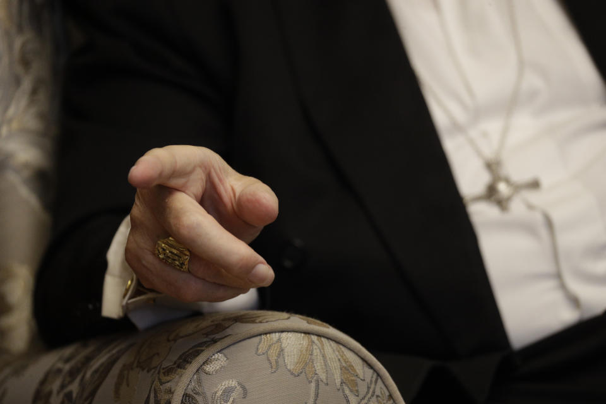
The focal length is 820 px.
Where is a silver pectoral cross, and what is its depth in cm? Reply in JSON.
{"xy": [500, 187], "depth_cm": 65.3}
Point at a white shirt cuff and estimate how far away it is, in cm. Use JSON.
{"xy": [160, 300], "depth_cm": 50.7}
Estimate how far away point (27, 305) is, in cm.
61.8
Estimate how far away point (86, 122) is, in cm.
66.4
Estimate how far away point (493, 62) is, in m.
0.70
